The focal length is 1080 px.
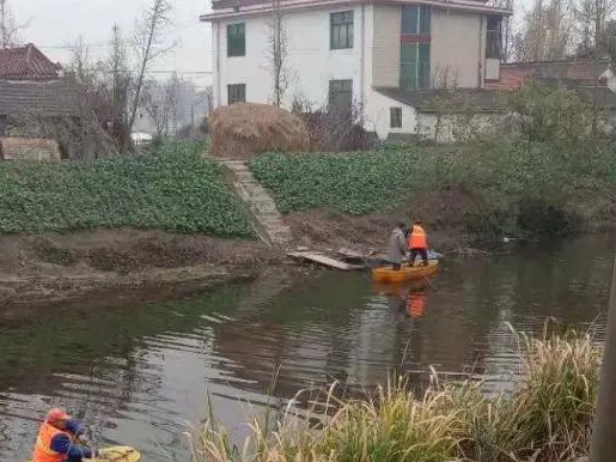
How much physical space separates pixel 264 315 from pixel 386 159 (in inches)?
522

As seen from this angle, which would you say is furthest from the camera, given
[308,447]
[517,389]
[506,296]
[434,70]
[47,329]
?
[434,70]

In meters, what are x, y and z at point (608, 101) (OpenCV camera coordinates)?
(10.42, -4.47, 38.14)

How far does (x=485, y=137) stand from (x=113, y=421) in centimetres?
2242

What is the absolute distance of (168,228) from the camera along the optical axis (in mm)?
28024

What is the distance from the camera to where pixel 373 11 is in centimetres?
4183

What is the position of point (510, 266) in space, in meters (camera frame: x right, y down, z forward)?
(5.38, 0.95, 28.85)

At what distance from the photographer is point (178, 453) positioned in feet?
40.8

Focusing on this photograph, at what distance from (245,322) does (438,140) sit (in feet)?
56.0

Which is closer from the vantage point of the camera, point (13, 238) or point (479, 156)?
point (13, 238)

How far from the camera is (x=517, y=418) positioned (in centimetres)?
1010

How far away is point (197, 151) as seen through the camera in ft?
105

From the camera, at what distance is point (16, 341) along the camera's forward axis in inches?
744

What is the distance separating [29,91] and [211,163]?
670 centimetres

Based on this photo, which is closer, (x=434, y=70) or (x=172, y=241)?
(x=172, y=241)

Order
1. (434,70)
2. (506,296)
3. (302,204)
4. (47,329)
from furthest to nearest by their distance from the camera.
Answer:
1. (434,70)
2. (302,204)
3. (506,296)
4. (47,329)

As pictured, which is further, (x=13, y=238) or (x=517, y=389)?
(x=13, y=238)

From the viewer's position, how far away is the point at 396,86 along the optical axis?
43.0 metres

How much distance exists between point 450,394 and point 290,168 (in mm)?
22338

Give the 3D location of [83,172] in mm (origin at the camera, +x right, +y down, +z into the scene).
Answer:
(-5754, -1468, 27913)

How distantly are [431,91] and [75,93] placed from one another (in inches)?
634

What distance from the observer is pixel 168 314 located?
855 inches

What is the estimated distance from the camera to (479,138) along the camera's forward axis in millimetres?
33736
